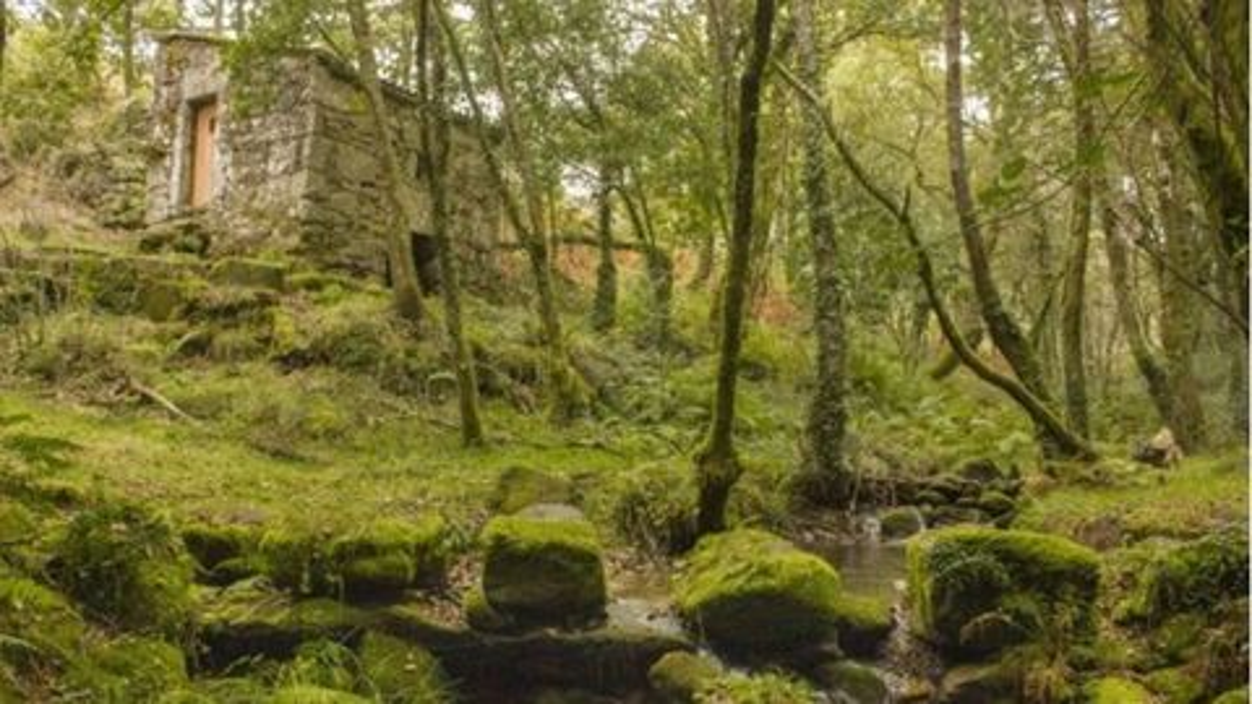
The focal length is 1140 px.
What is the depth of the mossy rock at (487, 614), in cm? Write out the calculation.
Edge pixels: (465, 593), (506, 633)
True span ≈ 32.8 cm
Span in pixels = √((506 − 465)² + (633 − 593)²) = 57 px
Distance from the camera = focal length × true span / span in pixels = 1140 × 32.8 / 57 = 656.0 cm
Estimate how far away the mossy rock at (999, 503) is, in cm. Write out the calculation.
Edge pixels: (979, 498), (1014, 510)
True span ≈ 33.5 cm
Span in pixels = √((1014 − 979)² + (510 − 498)²) = 37 px
Distance from the camera = focal length × true span / span in pixels = 1140 × 33.5 / 37 = 1032.2 cm
